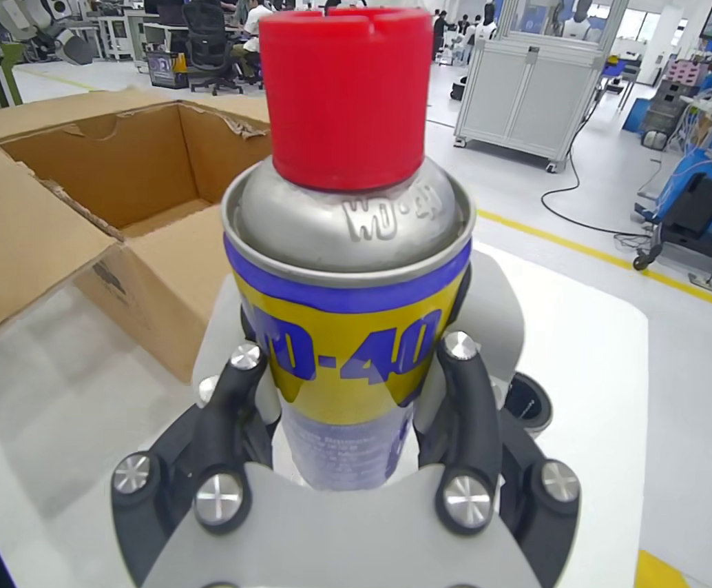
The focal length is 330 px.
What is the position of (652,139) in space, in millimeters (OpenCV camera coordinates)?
(3522, -1821, 3586)

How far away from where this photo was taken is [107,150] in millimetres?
405

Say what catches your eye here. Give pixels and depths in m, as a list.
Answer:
- blue-and-yellow metal spray can (349, 282): 0.065 m

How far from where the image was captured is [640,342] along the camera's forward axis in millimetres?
383

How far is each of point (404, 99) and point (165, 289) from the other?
0.597 feet

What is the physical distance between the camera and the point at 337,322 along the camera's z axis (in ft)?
0.235

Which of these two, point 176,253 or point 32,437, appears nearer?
point 176,253

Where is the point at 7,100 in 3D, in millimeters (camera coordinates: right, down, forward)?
(-1426, -780, 1178)

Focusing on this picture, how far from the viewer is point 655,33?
12.918 ft

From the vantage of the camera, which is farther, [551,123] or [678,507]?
[551,123]

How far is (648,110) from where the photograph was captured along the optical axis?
12.119 feet

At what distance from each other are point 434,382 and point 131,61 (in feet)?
20.722

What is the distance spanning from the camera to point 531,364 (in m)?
0.352

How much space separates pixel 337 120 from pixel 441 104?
491.8 centimetres

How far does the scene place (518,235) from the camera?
1829 millimetres

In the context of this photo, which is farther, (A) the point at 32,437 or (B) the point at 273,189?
(A) the point at 32,437

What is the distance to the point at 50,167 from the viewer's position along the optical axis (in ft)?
1.187

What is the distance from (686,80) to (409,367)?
18.447ft
